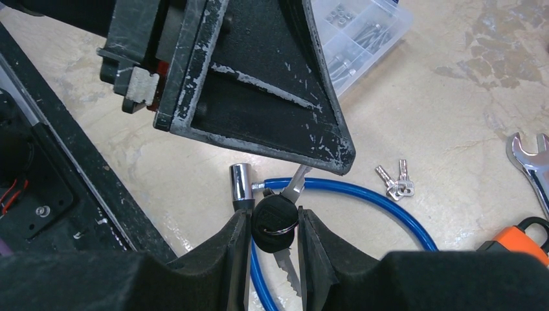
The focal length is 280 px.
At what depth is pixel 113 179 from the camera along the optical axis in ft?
1.105

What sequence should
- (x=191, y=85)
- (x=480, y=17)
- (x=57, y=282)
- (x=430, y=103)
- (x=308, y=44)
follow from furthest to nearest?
(x=480, y=17) > (x=430, y=103) > (x=308, y=44) > (x=191, y=85) > (x=57, y=282)

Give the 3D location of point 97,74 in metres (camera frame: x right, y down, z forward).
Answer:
(-0.249, -0.115, 0.380)

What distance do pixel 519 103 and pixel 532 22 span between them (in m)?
0.112

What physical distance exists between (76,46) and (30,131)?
0.449ft

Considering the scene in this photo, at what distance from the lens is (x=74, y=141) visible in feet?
1.171

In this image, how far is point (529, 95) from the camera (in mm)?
314

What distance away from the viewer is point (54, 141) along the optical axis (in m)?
0.356

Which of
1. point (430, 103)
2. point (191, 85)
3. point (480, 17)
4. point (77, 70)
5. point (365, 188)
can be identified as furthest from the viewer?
point (77, 70)

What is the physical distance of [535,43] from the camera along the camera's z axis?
0.331m

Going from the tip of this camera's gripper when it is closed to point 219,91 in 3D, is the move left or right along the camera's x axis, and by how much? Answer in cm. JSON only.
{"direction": "left", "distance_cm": 2.0}

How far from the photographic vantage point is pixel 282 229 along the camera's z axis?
138mm

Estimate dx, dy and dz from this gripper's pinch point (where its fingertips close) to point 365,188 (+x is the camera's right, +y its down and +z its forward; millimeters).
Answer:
(92, 4, 148)

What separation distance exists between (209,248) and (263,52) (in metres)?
0.071

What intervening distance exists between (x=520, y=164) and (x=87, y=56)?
0.554 meters

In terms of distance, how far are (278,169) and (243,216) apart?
197 millimetres

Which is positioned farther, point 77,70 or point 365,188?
point 77,70

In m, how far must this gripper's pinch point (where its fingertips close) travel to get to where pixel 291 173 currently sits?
0.170

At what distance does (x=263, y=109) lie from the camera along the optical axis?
109 mm

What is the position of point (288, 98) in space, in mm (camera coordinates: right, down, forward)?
(3, -24, 110)

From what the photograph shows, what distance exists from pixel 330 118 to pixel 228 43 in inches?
2.00

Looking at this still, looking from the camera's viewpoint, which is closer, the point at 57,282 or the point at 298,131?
the point at 57,282

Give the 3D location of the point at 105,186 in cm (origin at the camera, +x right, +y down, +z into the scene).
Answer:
(-21.0, 3.3, 33.6)

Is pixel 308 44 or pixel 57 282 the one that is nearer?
pixel 57 282

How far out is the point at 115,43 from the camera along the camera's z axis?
0.074 meters

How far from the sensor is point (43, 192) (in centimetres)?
32.7

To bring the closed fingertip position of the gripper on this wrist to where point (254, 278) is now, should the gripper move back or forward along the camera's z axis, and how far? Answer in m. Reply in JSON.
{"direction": "forward", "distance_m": 0.132}
